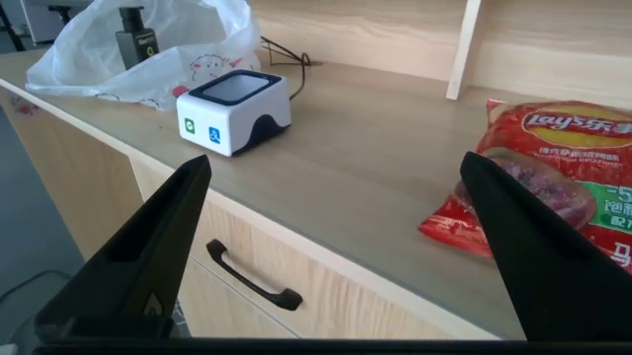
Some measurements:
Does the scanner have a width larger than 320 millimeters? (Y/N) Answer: N.
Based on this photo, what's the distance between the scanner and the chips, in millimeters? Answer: 290 millimeters.
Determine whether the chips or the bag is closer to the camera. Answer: The chips.
